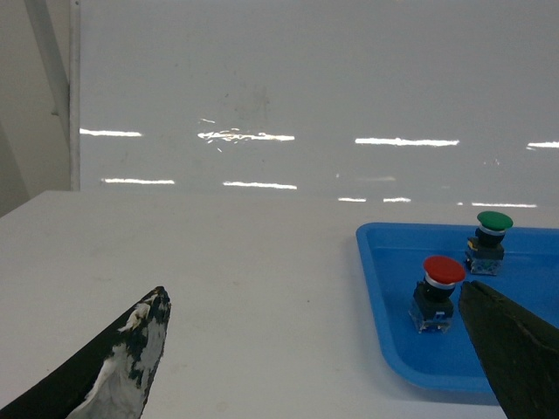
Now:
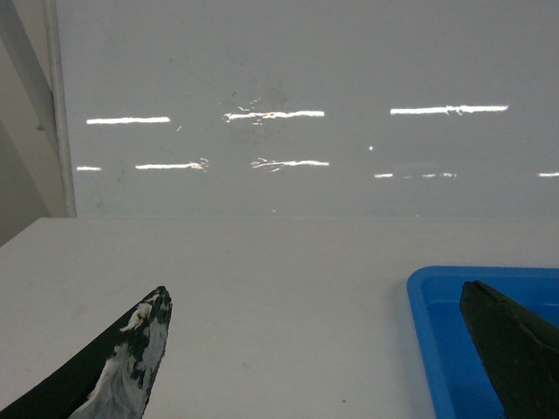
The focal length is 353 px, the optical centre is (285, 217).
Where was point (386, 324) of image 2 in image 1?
[341, 261]
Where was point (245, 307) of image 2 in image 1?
[234, 252]
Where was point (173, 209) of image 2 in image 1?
[168, 187]
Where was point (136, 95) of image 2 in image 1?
[144, 91]
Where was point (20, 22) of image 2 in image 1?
[51, 24]
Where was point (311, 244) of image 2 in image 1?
[285, 214]
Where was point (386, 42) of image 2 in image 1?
[347, 64]
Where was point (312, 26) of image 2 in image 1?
[291, 48]
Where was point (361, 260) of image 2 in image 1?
[323, 225]
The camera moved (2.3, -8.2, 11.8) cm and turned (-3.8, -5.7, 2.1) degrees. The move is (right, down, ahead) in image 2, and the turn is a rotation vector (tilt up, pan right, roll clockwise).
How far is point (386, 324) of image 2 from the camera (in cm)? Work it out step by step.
In image 1: (341, 261)
Lens distortion: small
Corrected for the turn = (341, 261) rotated by (3.8, 5.7, -2.1) degrees = (378, 235)
Parallax in y = 235 - 324 = -89 px
Pixels from centre = 235 - 217 = 18 px
Depth = (focal length × move down - pixels from centre × move ahead) / parallax = (353 × (-8.2) - 18 × 11.8) / (-89) = (-2894.6 - 212.4) / (-89) = -3107 / (-89) = 34.9 cm
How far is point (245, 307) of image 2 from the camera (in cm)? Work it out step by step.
In image 1: (234, 252)
Lens distortion: small
Corrected for the turn = (234, 252) rotated by (3.8, 5.7, -2.1) degrees = (270, 229)
Parallax in y = 229 - 307 = -78 px
Pixels from centre = 229 - 217 = 12 px
Depth = (focal length × move down - pixels from centre × move ahead) / parallax = (353 × (-8.2) - 12 × 11.8) / (-78) = (-2894.6 - 141.6) / (-78) = -3036.2 / (-78) = 38.9 cm
